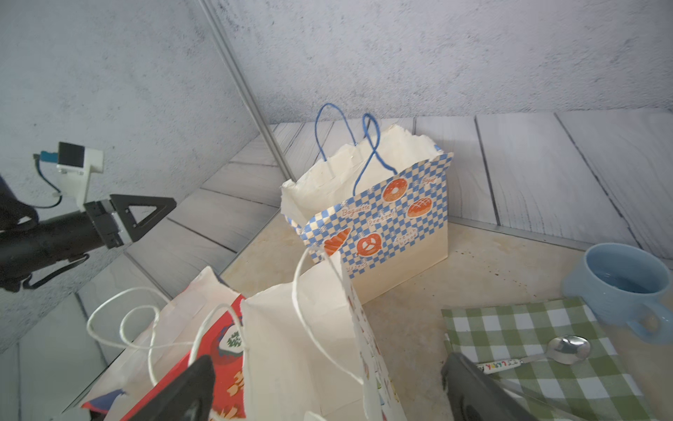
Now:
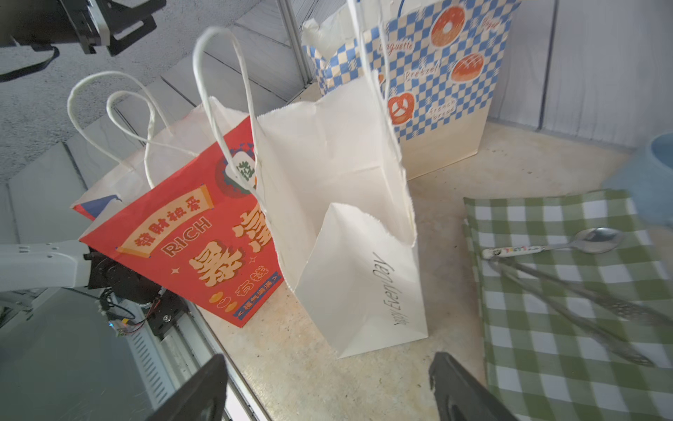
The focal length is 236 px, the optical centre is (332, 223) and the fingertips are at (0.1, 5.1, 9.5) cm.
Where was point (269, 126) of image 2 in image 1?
[256, 302]
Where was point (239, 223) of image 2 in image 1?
[233, 383]
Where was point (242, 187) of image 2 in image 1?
[234, 352]
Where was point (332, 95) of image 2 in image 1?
[306, 274]
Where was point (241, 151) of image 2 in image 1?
[233, 325]
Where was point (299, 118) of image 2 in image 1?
[281, 293]
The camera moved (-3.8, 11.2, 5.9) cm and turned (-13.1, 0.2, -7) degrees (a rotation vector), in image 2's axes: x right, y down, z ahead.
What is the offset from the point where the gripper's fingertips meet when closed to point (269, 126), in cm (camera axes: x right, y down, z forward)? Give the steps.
In image 1: (256, 302)
Lens distortion: small, but non-square pixels can throw off triangulation
Estimated depth ≈ 25.9 cm
Right of the camera ≈ -7.0 cm
Down from the camera ≈ -10.0 cm
From the fingertips = (right, down, depth) - fingertips = (-7.0, -10.0, 25.9) - (0.1, 5.1, 9.5) = (-7.1, -15.1, 16.4) cm
Between the fingers? no
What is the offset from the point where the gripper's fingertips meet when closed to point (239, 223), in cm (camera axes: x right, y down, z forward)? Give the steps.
In image 1: (233, 383)
Lens distortion: small, but non-square pixels can throw off triangulation
Estimated depth ≈ 31.6 cm
Right of the camera = (x - centre x) · depth / focal length = (239 - 332) · 31.6 / 236 = -12.5 cm
Down from the camera = (y - centre y) · depth / focal length = (223 - 223) · 31.6 / 236 = 0.0 cm
From the fingertips = (right, down, depth) - fingertips = (-12.5, 0.0, 31.6) - (0.1, 5.1, 9.5) = (-12.6, -5.1, 22.1) cm
Between the fingers? no
